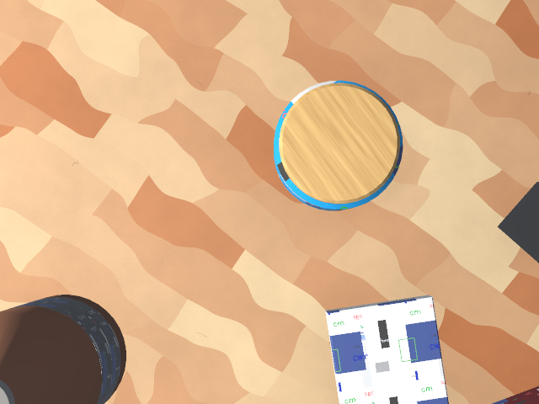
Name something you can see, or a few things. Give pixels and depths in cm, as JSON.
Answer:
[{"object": "jar", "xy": [337, 146], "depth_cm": 95.6}]

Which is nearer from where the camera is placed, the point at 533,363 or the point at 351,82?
the point at 351,82

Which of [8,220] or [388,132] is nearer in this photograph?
[388,132]

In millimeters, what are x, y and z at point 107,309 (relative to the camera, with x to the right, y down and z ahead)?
(-116, 77, 1063)

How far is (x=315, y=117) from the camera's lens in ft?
3.14

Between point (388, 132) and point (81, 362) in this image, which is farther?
point (388, 132)

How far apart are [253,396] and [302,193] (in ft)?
0.57

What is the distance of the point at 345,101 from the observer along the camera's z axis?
95.7 cm

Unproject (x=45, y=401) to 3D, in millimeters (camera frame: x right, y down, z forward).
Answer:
(-120, 107, 796)

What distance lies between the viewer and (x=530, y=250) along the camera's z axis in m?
1.03

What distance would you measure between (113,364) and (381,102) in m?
0.24

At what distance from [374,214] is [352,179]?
0.371 ft

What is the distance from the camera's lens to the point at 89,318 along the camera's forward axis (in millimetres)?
965

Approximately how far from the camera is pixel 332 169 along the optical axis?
956 mm

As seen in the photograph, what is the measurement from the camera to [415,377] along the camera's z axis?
1.03 metres

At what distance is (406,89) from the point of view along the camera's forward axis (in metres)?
1.07

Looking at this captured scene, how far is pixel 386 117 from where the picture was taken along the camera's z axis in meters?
0.96

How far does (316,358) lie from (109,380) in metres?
0.18
